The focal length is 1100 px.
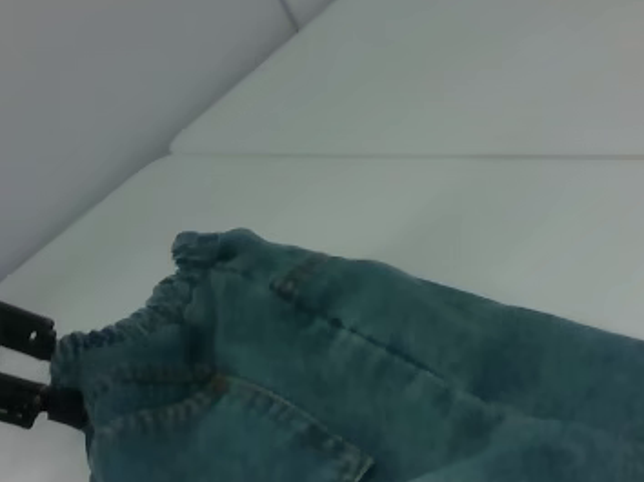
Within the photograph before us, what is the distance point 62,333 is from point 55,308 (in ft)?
0.163

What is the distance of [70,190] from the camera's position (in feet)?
2.842

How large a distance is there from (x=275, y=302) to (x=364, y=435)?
4.31 inches

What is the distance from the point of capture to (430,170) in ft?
2.101

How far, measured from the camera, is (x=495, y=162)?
605 millimetres

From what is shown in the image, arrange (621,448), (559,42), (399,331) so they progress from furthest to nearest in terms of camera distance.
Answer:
1. (559,42)
2. (399,331)
3. (621,448)

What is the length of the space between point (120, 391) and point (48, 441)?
11.7cm

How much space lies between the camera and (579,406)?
40.0cm

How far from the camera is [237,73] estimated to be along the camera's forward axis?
93.8 cm

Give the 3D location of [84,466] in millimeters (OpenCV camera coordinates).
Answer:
(-122, 116, 562)

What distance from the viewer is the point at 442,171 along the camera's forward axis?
63.0 centimetres

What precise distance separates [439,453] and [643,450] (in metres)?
0.079

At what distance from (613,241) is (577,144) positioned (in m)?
0.100

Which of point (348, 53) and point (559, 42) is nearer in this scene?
point (559, 42)

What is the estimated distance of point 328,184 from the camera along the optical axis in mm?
697

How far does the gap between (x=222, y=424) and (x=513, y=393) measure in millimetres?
137

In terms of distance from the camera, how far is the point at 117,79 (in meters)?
0.872

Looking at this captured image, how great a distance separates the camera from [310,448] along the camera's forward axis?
45.1 cm

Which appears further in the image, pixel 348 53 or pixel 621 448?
pixel 348 53

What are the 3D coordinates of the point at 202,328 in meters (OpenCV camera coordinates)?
(-0.059, 0.043, 0.544)

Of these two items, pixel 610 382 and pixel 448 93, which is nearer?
pixel 610 382

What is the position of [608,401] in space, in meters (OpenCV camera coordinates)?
(0.102, 0.057, 0.396)

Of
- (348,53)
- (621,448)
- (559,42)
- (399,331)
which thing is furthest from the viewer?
(348,53)
